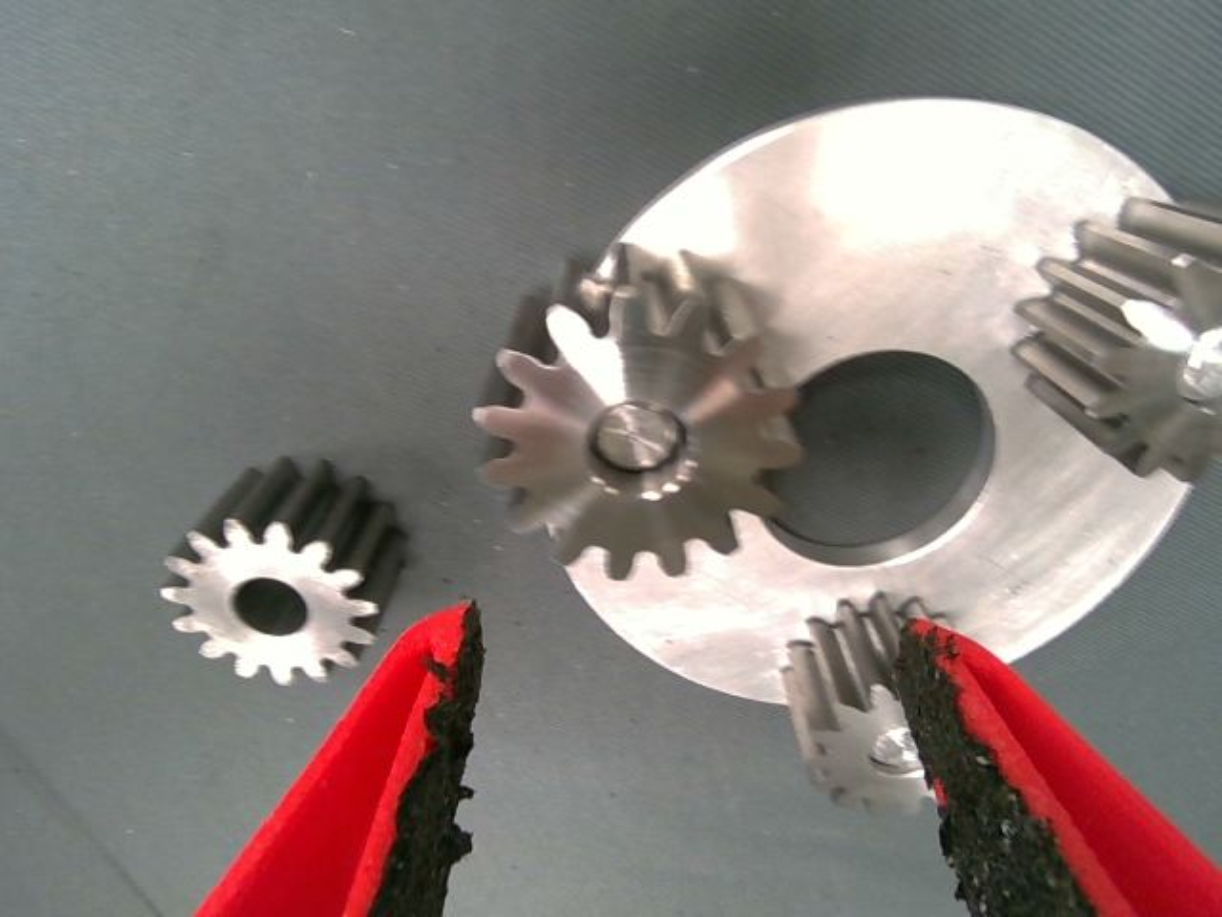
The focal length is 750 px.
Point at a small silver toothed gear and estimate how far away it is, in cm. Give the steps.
Pixel: (291, 564)
Edge pixels: (220, 655), (367, 493)
Size in the image = √((367 - 220)² + (655 - 493)²) = 219 px
Actual size ≈ 4.6 cm
Depth = focal length × actual size / size in the image = 750 × 4.6 / 219 = 15.8 cm
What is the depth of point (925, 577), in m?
0.17
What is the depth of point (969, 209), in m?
0.13
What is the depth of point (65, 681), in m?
0.20
